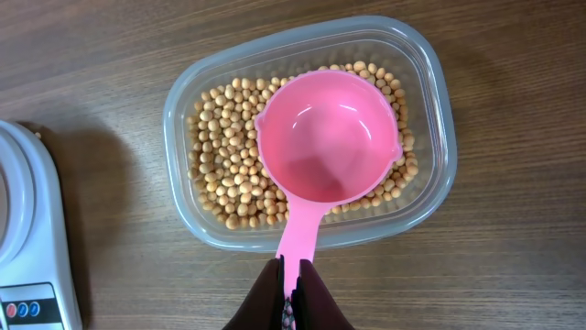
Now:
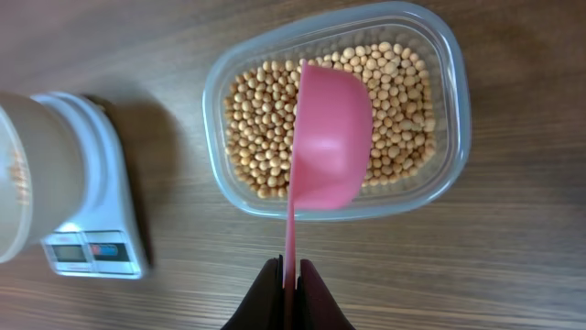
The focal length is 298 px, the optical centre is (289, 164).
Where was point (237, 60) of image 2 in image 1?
[204, 75]
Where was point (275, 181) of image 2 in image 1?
[245, 209]
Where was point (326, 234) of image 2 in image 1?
hidden
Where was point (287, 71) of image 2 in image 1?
[259, 89]
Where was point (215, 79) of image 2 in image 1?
[178, 94]
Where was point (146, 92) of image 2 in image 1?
[95, 117]
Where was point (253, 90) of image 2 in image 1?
[220, 108]
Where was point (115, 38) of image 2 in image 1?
[62, 60]
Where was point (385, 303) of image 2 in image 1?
out of view
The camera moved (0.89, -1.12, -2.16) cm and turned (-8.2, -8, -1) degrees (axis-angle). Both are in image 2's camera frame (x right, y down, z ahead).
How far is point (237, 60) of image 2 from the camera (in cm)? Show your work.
Same point in image 1: (204, 75)
Lens distortion: small
With the camera's turn undone = (204, 75) rotated by (8.2, 8, 1) degrees = (246, 28)
Disparity in y = 28 - 60 = -32 px
Pixels from centre = 28 - 164 = -136 px
Depth = (focal length * move down - pixels from centre * move ahead) / disparity = (298 * (-1.12) - (-136) * (-2.16)) / (-32) = (-333.76 - 293.76) / (-32) = -627.52 / (-32) = 19.6 cm
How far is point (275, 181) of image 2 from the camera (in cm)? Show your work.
Same point in image 1: (245, 209)
Lens distortion: small
With the camera's turn undone = (245, 209) rotated by (8.2, 8, 1) degrees = (287, 165)
Disparity in y = 165 - 181 = -16 px
Pixels from centre = 165 - 164 = 1 px
Depth = (focal length * move down - pixels from centre * move ahead) / disparity = (298 * (-1.12) - 1 * (-2.16)) / (-16) = (-333.76 - (-2.16)) / (-16) = -331.6 / (-16) = 20.7 cm
